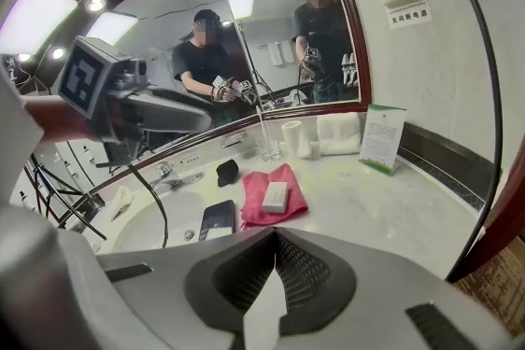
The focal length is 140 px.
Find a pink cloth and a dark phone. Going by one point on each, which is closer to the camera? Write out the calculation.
Pink cloth: at (254, 186), depth ≈ 33.9 cm
Dark phone: at (218, 219), depth ≈ 28.2 cm
Comparison: 28.2 < 33.9
Closer to the camera: dark phone
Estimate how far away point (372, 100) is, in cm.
33.3
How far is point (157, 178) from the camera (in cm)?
41.7
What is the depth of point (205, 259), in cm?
5.5
